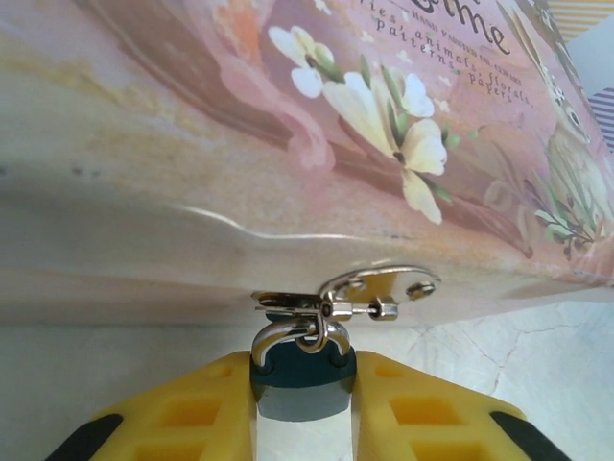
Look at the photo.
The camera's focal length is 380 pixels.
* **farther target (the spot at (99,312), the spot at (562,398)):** the spot at (562,398)
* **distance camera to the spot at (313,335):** 8 cm
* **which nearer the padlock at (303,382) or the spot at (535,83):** the padlock at (303,382)
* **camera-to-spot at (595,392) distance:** 26 cm
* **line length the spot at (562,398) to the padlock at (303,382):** 23 cm
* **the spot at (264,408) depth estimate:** 9 cm
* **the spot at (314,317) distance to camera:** 8 cm
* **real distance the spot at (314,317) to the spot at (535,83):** 10 cm
